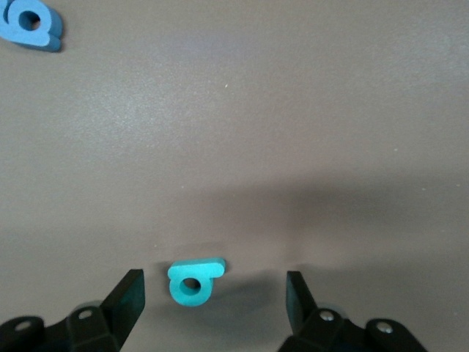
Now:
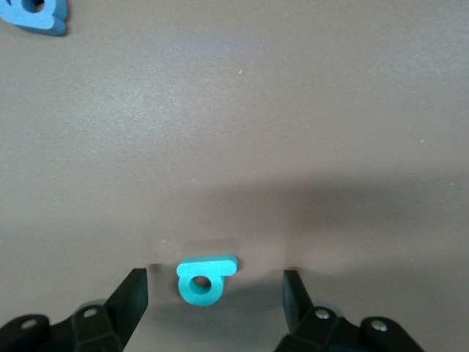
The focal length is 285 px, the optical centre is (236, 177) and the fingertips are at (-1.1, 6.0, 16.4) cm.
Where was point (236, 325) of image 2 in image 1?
[225, 324]
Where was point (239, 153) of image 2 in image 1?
[227, 162]
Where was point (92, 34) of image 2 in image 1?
[86, 50]
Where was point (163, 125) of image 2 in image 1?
[153, 136]
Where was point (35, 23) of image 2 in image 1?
[31, 41]
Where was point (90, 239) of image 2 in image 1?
[85, 244]
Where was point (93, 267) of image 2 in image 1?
[88, 270]
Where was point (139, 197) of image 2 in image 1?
[132, 204]
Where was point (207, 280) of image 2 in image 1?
[196, 282]
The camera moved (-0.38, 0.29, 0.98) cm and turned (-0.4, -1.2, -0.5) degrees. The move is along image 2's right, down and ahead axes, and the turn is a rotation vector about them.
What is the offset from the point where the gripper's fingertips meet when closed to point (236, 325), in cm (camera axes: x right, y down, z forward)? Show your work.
In image 1: (225, 324)
Lens distortion: small
Without the rotation = (225, 324) rotated by (0.4, 1.2, 0.5) degrees = (230, 321)
Parallax in x = 230 - 236 = -6 px, too small to triangulate
Estimated depth: about 15.9 cm
Right of the camera = (x - centre x) * depth / focal length = (236 - 236) * 15.9 / 285 = 0.0 cm
Down from the camera = (y - centre y) * depth / focal length = (325 - 177) * 15.9 / 285 = 8.3 cm
Offset = (right, down, depth) - fingertips = (0.0, 8.3, 15.9) - (-1.1, 6.0, 16.4) = (1.1, 2.3, -0.5) cm
If I closed now, would that point be between the fingertips? no
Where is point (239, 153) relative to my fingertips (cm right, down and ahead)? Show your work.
In image 1: (227, 162)
Lens distortion: small
Without the rotation = (227, 162) rotated by (0.4, 1.2, 0.5) degrees = (233, 160)
Parallax in y = 160 - 153 = 7 px, too small to triangulate
Estimated depth: about 15.0 cm
Right of the camera = (x - centre x) * depth / focal length = (239 - 236) * 15.0 / 285 = 0.2 cm
Down from the camera = (y - centre y) * depth / focal length = (153 - 177) * 15.0 / 285 = -1.3 cm
Offset = (right, down, depth) - fingertips = (0.2, -1.3, 15.0) - (-1.1, 6.0, 16.4) = (1.3, -7.3, -1.4) cm
If I closed now, would that point be between the fingertips? no
